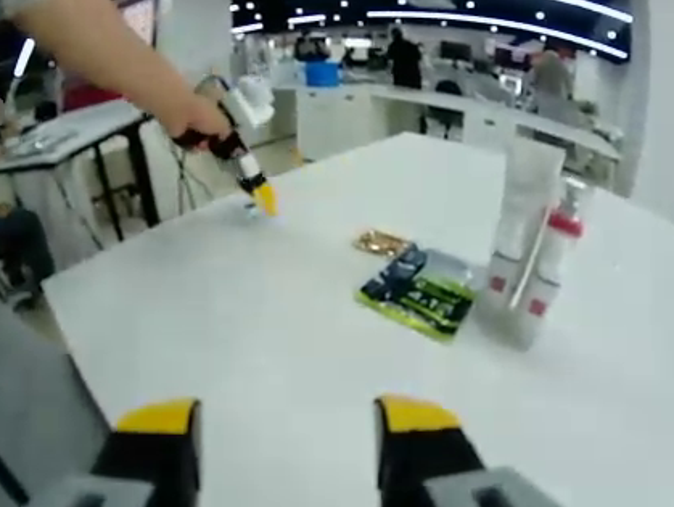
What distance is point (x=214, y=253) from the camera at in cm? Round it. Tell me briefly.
The camera is 43 cm from point (x=214, y=253).
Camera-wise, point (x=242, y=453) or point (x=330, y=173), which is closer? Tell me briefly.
Point (x=242, y=453) is closest.
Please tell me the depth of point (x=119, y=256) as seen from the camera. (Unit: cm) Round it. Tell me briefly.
41 cm from the camera.
